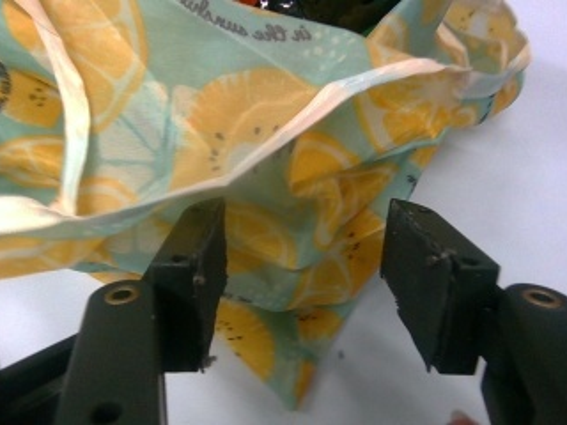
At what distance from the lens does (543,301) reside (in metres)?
0.065

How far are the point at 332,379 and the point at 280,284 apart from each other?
5.7 centimetres

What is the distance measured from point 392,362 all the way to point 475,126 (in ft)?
0.442

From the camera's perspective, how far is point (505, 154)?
0.201 metres

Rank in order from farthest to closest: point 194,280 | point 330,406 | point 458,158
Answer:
1. point 458,158
2. point 330,406
3. point 194,280

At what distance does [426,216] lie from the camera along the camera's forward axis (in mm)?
89

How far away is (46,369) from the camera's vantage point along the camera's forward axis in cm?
5.9

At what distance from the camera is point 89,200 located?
0.089 metres

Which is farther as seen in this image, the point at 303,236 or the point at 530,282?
the point at 530,282

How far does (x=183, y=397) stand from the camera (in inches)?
5.65

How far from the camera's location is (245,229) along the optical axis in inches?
3.78

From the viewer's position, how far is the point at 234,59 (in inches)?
3.49

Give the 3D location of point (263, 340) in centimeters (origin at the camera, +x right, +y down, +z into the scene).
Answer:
(-0.8, 4.8, 14.4)

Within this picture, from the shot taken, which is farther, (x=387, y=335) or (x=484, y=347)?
(x=387, y=335)

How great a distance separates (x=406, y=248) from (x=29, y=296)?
0.532 ft

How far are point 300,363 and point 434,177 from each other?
0.370 feet

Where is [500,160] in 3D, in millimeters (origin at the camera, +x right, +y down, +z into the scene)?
(110, -27, 199)

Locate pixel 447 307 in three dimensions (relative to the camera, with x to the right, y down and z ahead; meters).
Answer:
(0.030, 0.017, 0.072)

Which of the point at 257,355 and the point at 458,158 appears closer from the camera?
the point at 257,355

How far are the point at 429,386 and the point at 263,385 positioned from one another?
6.2 cm

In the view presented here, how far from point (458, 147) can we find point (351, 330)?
11.3 cm

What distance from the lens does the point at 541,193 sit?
0.620 ft

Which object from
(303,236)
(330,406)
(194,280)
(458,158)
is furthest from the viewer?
(458,158)
